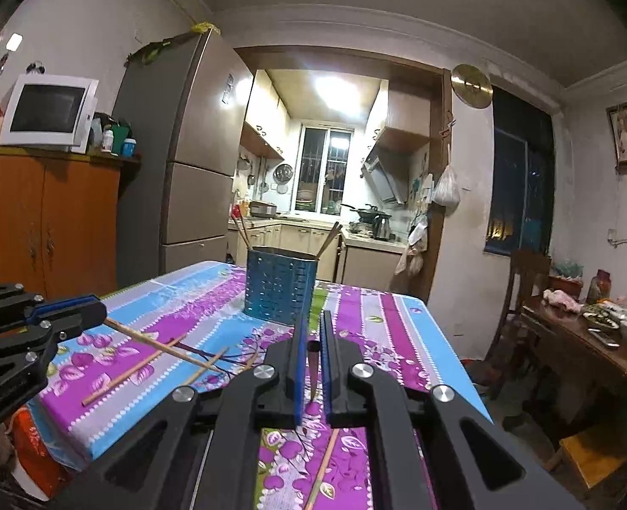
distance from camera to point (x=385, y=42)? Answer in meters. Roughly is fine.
1.33 m
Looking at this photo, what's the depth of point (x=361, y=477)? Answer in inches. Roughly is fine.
7 in
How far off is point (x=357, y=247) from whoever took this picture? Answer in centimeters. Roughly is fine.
186 cm
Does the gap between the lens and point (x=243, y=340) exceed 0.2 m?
Yes
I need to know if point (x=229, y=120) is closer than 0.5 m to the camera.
No
